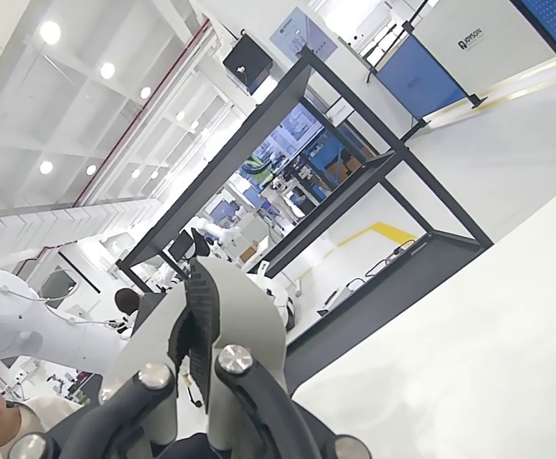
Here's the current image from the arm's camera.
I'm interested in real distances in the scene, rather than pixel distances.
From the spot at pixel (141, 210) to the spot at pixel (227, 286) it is 5.83 meters.
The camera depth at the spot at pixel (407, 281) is 1.04 meters.
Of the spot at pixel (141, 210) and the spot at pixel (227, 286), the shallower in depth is the spot at pixel (227, 286).
